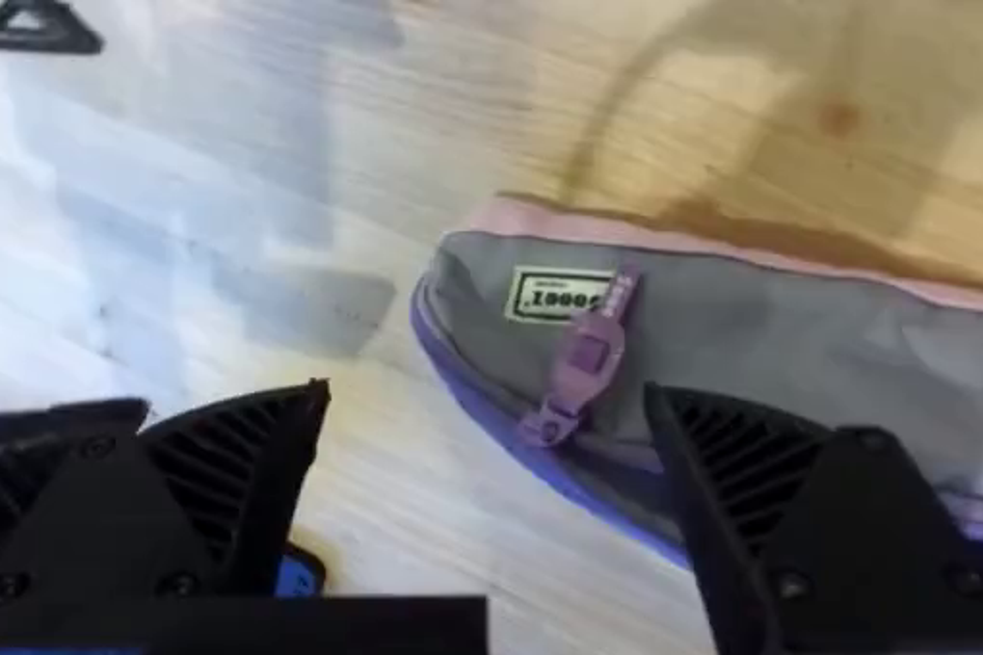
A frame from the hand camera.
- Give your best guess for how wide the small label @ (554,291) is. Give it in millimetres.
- 19 millimetres
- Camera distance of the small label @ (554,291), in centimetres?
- 24.0 centimetres
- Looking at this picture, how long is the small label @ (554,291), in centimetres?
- 3.2 centimetres
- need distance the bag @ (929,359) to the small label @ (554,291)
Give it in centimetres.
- 11.4 centimetres
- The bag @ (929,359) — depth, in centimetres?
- 20.6 centimetres
